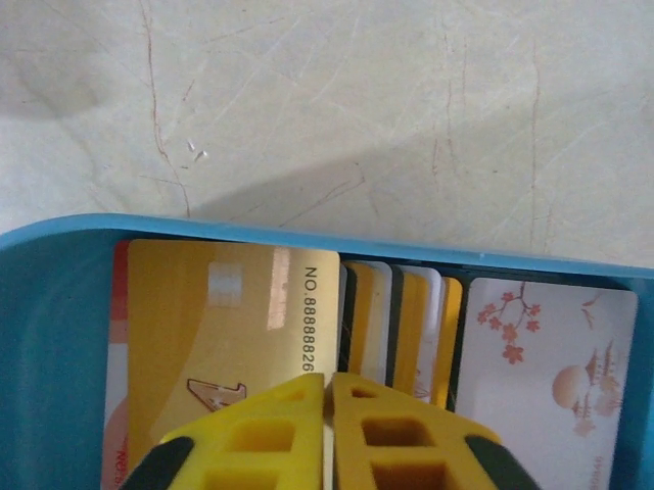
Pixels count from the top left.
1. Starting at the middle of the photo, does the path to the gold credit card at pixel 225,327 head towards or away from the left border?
towards
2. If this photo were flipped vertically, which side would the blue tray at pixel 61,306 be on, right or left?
left
